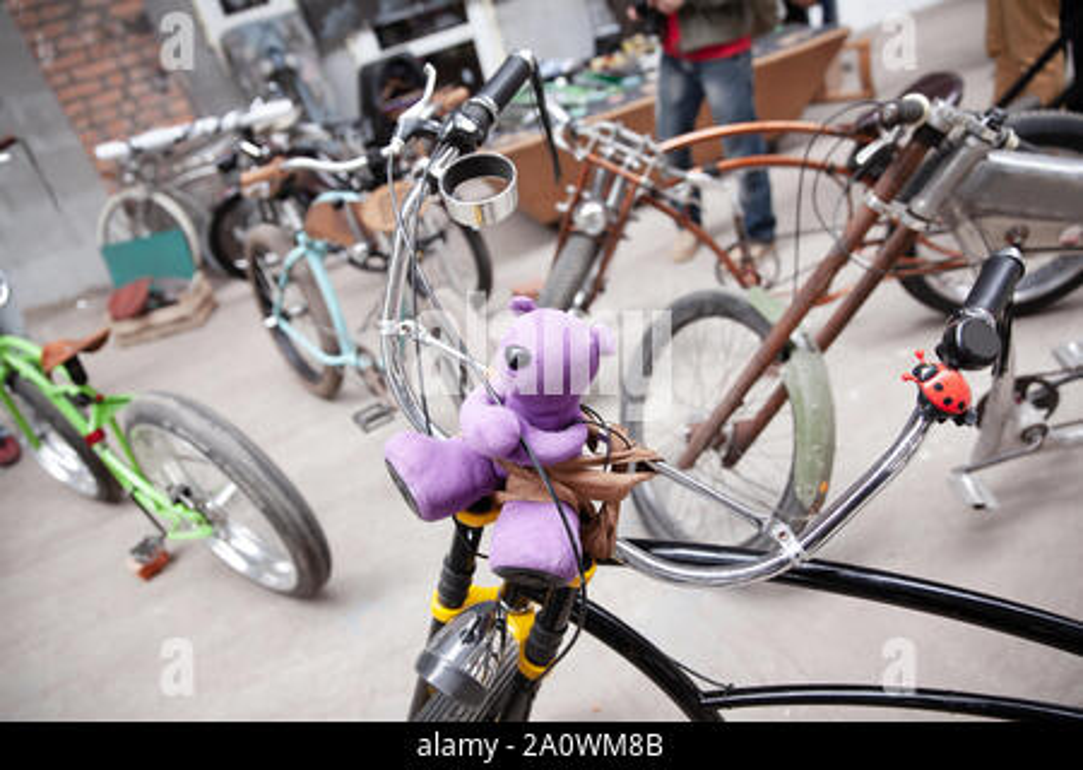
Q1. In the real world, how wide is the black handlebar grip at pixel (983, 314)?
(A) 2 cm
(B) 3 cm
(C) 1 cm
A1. (B)

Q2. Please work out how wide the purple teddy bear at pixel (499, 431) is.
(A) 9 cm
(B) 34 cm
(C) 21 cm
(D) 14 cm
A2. (D)

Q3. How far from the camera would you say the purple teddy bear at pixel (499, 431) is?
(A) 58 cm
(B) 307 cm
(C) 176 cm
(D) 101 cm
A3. (A)

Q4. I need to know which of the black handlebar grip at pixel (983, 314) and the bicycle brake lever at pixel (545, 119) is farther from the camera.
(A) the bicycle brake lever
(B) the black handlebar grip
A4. (A)

